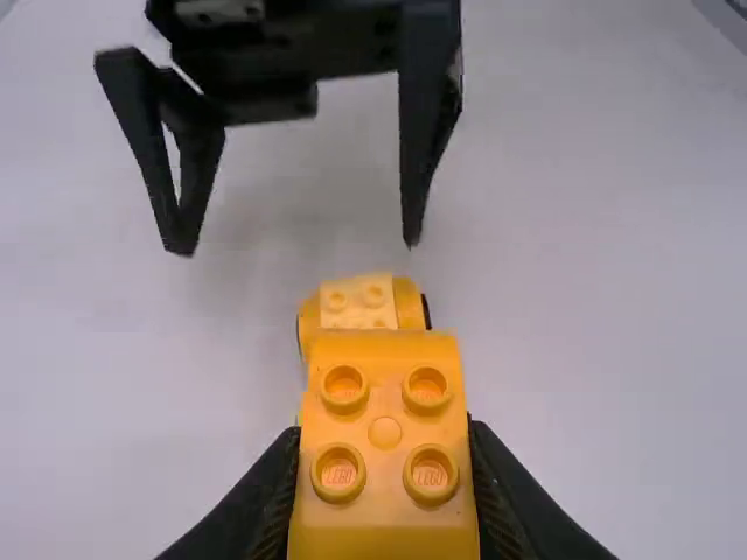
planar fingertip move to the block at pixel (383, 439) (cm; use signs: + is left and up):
0.1, 1.1
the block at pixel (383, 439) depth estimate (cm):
8.3
